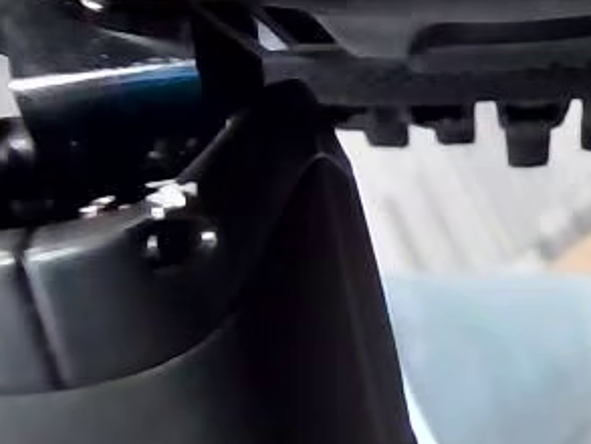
Roughly how far is the spot at <483, 67> from the spot at <186, 41> in the actual scene (millimeters)? Reply in plain English. -> Around 35mm, point to point.
What is the distance between the camera and the spot at <319, 142> (millimeters)? Reply in plain English. -> Somewhere near 73mm.
The spot at <79, 352> is how far from the camera (millimeters)? Reply in plain English. -> Approximately 56mm.
Of the spot at <581, 91> and the spot at <497, 229>, which is a longer way from the camera? Reply in plain English. -> It would be the spot at <497, 229>.
depth from camera for the spot at <483, 67>
Answer in millimeters. Reply in plain English. -> About 72mm from the camera.
I'd like the distance from the camera to the spot at <49, 202>. Answer in millimeters. Reply in plain English. -> Around 70mm.
